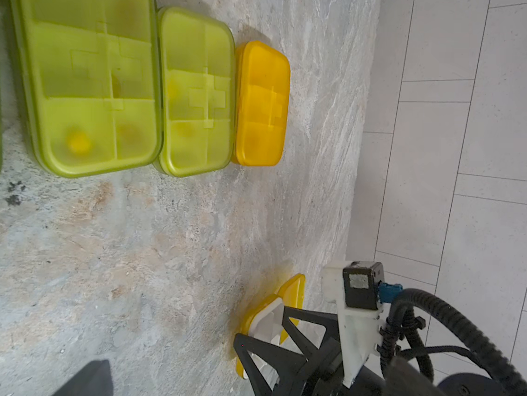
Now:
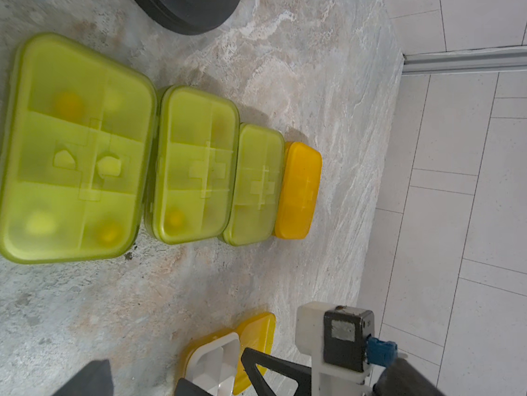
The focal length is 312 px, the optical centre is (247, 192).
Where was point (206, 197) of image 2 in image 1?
[118, 109]
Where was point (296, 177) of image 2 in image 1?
[256, 87]
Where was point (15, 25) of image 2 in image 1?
out of view
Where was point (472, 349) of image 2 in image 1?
[468, 264]
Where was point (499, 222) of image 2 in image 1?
[497, 128]
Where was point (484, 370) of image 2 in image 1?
[481, 283]
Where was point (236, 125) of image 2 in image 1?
[152, 7]
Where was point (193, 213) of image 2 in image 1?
[100, 133]
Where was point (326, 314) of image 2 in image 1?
moved
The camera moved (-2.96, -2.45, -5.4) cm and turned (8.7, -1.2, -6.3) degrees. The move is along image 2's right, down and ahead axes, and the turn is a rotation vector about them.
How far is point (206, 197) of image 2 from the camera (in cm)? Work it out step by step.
Match in image 1: (118, 109)
Lens distortion: small, but non-square pixels can throw off triangulation
Depth by eye: about 21.5 cm
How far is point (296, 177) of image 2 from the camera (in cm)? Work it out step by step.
Match in image 1: (256, 87)
Lens distortion: small, but non-square pixels can throw off triangulation
Depth by eye: about 31.3 cm
